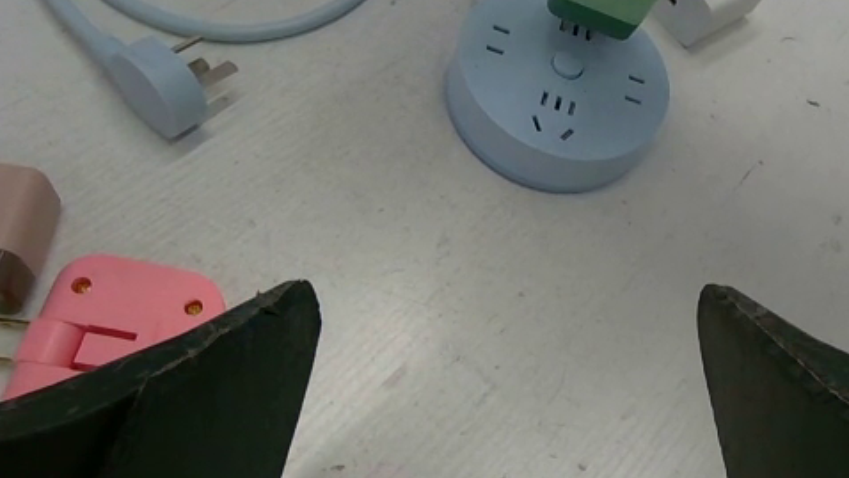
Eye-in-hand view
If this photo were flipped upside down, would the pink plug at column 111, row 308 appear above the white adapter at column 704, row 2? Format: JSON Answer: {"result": "yes"}
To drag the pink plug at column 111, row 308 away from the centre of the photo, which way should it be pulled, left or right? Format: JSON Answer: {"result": "left"}
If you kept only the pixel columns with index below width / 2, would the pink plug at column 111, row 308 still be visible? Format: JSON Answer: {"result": "yes"}
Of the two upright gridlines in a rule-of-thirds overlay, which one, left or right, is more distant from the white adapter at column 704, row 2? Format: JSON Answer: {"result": "left"}
